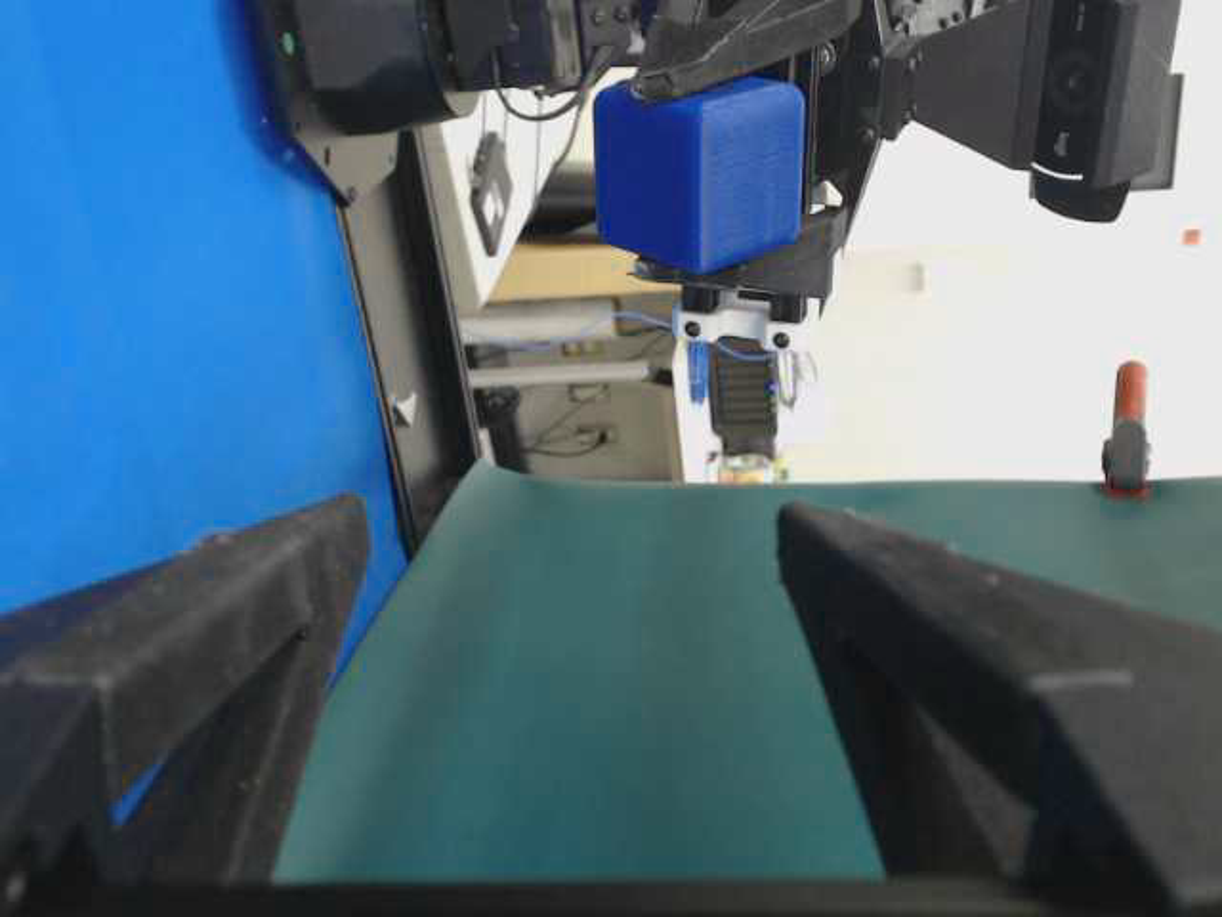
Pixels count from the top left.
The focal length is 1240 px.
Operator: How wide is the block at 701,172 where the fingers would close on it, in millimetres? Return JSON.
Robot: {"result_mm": 53}
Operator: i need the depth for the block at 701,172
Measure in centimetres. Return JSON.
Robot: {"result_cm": 29.6}
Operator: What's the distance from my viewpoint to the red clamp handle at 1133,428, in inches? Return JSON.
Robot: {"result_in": 37.2}
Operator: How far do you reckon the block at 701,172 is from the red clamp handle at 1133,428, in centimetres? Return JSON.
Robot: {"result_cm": 75.3}
